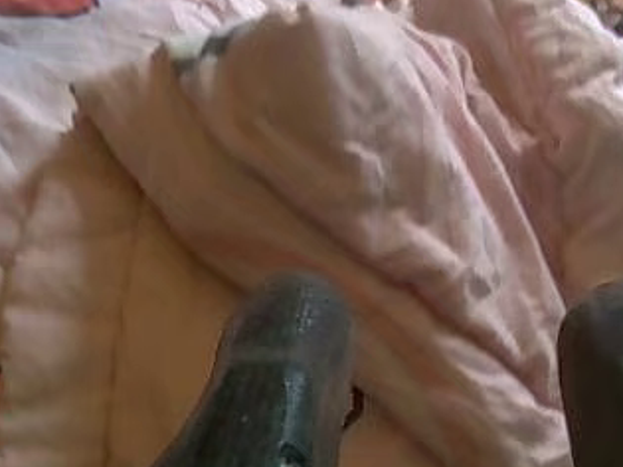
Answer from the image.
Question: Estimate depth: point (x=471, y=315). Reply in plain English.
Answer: Approximately 0.263 m.

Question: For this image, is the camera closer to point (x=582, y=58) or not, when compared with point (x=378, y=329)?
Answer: nope

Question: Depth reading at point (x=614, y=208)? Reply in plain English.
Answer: 0.294 m, roughly.

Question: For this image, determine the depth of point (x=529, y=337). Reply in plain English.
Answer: Approximately 0.267 m.

